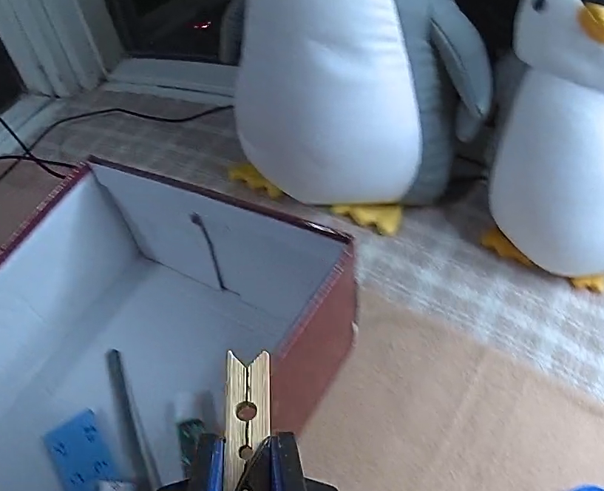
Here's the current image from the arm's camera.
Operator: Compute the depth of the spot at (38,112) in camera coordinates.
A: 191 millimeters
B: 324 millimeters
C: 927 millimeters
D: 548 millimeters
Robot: D
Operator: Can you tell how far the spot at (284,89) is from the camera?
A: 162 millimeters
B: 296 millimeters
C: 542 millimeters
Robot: B
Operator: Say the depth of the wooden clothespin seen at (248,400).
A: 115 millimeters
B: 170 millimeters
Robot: A
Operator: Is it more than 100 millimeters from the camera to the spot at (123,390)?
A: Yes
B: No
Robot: A
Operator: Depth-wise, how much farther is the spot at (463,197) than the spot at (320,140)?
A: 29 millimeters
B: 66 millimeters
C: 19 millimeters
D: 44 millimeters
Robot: B
